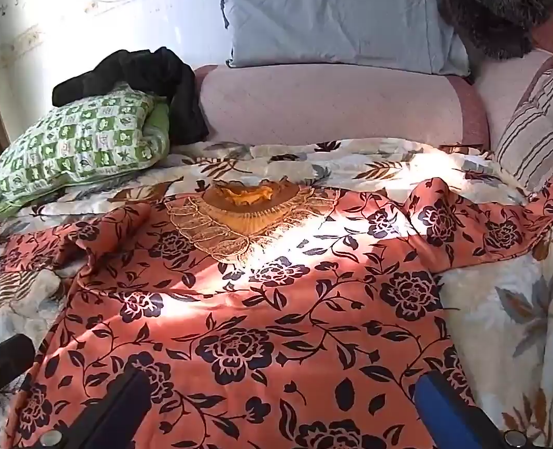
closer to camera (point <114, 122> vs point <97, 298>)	point <97, 298>
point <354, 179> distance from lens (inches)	23.3
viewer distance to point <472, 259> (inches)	14.9
